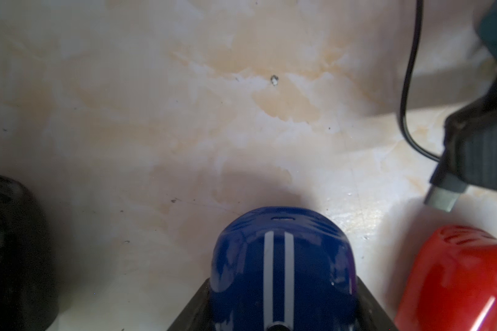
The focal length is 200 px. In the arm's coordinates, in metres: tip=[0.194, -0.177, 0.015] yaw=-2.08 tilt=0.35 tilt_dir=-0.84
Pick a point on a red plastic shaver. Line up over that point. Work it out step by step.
Red plastic shaver: at (478, 285)
Where the gripper would land: (278, 292)
Error right in the picture ≈ 0.077 m
Error up in the picture ≈ 0.012 m
Picture right, in the arm's axes = (cos(yaw), sin(yaw)) = (cos(-2.08), sin(-2.08)) = (-0.487, -0.873)
Picture up, in the arm's axes = (-sin(yaw), cos(yaw)) = (0.873, -0.487)
Move = error right × picture right + error up × picture up = 0.077 × (-0.487, -0.873) + 0.012 × (0.873, -0.487) = (-0.027, -0.073) m
Target = tip + move = (0.194, -0.177) + (-0.027, -0.073) = (0.167, -0.250) m
Distance to move = √((-0.027)² + (-0.073)²) = 0.078 m
Lined up already (within 0.02 m)? 0.078 ≥ 0.02, so no
